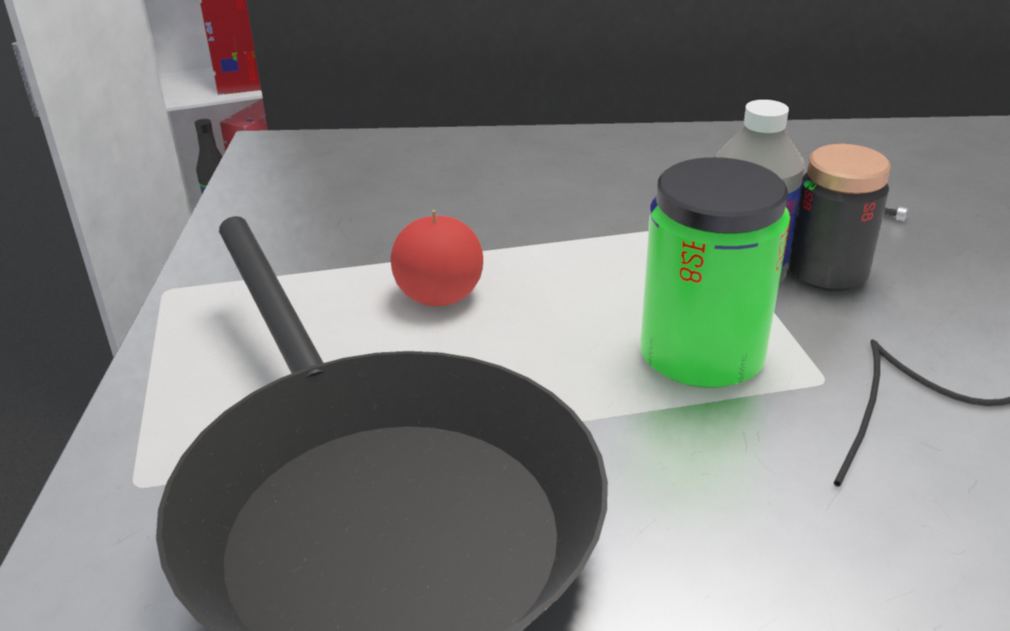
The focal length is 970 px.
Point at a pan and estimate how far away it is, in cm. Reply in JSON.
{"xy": [378, 490], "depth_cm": 57.8}
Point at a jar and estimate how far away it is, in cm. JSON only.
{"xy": [712, 270], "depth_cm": 60.0}
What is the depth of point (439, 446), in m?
0.609
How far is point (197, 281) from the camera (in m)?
0.784
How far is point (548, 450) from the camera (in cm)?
57.9
